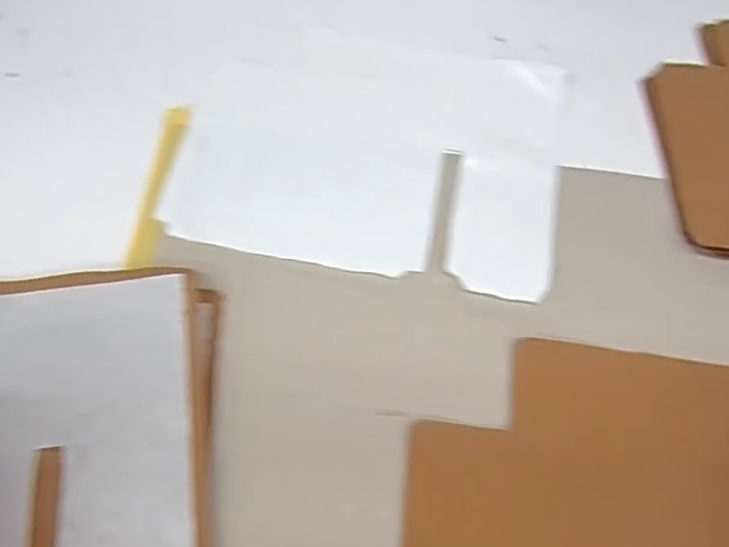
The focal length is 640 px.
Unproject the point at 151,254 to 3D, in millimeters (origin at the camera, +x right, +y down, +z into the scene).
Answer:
(-123, -11, 364)

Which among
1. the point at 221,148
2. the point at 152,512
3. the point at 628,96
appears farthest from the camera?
the point at 628,96

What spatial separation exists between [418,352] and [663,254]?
0.547 feet

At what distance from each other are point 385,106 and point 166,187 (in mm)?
151

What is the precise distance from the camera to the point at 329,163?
1.323 feet

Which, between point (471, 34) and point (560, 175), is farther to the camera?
point (471, 34)

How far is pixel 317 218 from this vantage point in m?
0.385

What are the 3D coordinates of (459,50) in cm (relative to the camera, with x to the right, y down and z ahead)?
(6.8, -16.0, 46.3)

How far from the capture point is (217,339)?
34.3 cm

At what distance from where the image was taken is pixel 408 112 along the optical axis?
42.2 cm

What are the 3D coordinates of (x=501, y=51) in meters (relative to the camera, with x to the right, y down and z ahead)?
(0.098, -0.160, 0.465)

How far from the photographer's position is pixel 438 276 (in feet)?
1.212

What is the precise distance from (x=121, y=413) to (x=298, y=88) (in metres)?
0.235

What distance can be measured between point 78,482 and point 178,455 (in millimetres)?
49

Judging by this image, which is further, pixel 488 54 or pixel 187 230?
pixel 488 54

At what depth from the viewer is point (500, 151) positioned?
0.413 m

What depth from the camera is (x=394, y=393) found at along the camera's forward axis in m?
0.342

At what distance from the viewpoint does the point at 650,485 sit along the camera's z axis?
0.335 meters

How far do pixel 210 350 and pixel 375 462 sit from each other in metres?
0.105

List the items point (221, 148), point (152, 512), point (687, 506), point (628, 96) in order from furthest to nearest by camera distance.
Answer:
1. point (628, 96)
2. point (221, 148)
3. point (687, 506)
4. point (152, 512)

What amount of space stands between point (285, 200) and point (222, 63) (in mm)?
115

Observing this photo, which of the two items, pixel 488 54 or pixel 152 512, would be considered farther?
pixel 488 54

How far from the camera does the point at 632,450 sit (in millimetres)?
343
